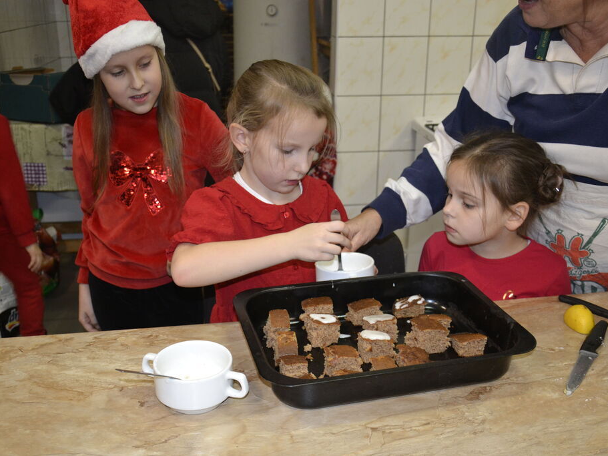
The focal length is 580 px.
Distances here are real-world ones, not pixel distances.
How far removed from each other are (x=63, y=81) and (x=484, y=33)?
2.14 meters

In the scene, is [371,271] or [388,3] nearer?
[371,271]

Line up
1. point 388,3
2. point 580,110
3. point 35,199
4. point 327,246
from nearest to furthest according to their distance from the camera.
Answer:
point 327,246 < point 580,110 < point 388,3 < point 35,199

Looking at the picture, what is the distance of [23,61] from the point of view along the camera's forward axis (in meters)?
3.36

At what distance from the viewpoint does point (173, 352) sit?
988 millimetres

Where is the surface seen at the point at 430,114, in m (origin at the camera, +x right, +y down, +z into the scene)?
(0.69, -0.62, 3.17)

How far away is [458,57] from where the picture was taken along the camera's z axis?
3081mm

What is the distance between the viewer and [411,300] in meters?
1.22

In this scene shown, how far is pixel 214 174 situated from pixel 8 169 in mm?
990

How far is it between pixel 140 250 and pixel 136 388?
0.79m

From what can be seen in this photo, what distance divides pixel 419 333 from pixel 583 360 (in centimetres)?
30

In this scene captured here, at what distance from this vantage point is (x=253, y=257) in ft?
3.86

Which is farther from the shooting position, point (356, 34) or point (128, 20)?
point (356, 34)

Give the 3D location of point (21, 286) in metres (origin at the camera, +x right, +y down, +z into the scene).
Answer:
(-1.22, 0.25, 2.48)

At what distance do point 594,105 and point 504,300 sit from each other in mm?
508

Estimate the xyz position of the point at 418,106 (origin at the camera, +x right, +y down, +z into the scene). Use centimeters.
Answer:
(62, -66, 314)

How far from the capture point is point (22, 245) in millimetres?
2338

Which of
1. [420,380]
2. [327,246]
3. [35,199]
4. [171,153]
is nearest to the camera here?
[420,380]

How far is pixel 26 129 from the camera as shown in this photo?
332cm

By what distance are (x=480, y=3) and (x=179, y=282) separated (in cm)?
249

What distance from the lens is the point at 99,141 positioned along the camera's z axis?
169 centimetres

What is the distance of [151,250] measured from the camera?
1.73m

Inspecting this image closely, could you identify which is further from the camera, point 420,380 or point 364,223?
point 364,223
